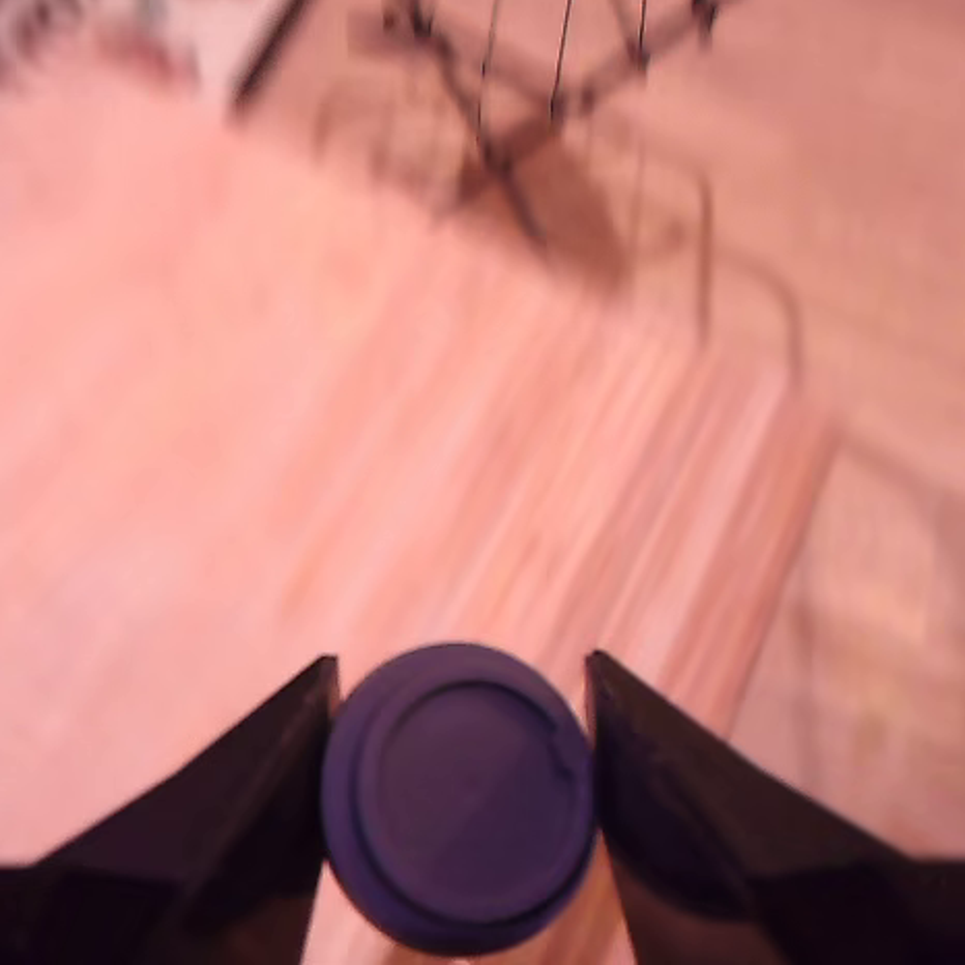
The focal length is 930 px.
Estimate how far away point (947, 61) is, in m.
1.470
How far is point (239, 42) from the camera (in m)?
1.322
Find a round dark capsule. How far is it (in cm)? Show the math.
Pixel: (460, 792)
Edges: (322, 799), (591, 799)
Span in the image = 591 - 322 = 269 px
Real span ≈ 3.1 cm
Distance from the camera = focal length * real span / span in the image = 930 * 3.1 / 269 = 10.7 cm
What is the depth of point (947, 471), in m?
1.098
